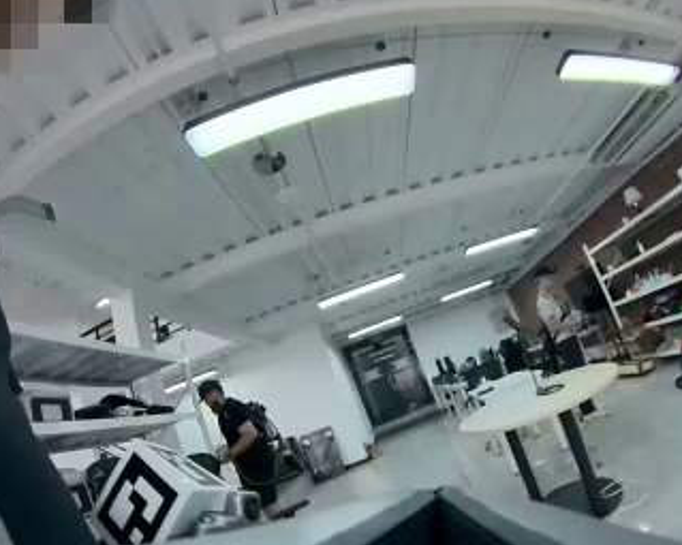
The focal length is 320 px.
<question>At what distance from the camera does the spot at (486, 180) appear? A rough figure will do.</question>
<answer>3.2 meters.</answer>
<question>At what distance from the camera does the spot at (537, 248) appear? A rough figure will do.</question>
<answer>5.1 meters.</answer>
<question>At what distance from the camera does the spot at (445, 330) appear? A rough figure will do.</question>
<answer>5.3 meters.</answer>
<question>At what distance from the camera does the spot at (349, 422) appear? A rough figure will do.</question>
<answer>5.2 meters.</answer>
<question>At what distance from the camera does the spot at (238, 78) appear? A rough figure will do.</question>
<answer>1.8 meters.</answer>
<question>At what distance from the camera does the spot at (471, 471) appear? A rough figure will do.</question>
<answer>2.6 meters.</answer>
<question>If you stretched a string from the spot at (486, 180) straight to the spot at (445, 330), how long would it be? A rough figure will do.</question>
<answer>2.9 meters.</answer>
